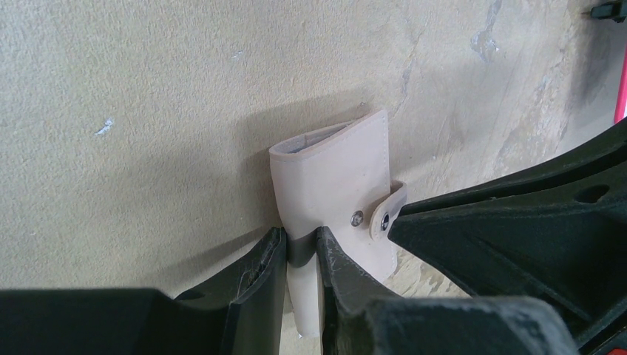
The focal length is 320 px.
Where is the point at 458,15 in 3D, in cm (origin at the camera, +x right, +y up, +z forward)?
(8.8, 10.3, 19.7)

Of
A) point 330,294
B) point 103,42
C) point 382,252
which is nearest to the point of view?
point 330,294

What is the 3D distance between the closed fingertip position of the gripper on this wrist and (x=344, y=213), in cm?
2.4

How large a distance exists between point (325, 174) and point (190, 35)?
0.075 meters

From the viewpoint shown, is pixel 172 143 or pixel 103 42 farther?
pixel 172 143

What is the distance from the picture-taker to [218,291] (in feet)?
0.239

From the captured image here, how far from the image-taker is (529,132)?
30.0cm

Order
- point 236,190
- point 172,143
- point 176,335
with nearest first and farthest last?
1. point 176,335
2. point 172,143
3. point 236,190

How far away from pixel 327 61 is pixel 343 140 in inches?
1.57

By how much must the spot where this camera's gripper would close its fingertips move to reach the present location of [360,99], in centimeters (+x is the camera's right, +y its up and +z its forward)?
(3.0, 6.8, 2.0)

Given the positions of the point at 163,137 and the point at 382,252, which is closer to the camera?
the point at 163,137

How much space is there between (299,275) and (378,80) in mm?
110

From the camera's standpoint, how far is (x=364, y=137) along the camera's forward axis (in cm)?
15.2

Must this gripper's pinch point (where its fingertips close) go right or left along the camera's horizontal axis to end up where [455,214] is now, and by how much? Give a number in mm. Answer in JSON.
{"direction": "right", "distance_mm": 65}

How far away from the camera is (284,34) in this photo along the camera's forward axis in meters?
0.135

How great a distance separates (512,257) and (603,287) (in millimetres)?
27

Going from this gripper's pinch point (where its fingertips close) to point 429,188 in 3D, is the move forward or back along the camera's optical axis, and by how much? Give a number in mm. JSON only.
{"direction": "forward", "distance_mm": 80}

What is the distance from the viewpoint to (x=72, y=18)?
95 millimetres

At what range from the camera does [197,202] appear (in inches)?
5.19

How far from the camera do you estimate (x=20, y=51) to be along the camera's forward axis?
0.297 feet

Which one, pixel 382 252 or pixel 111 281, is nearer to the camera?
pixel 111 281

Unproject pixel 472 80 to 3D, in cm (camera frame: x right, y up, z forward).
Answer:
(10.8, 7.0, 22.3)

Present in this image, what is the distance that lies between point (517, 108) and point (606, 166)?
0.181 metres

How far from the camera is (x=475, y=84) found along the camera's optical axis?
0.226m

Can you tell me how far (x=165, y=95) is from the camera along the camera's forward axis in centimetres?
11.5

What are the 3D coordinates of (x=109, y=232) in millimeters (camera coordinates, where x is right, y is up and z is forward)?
(-77, -19, 116)

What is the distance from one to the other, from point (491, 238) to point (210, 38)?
13.4 centimetres
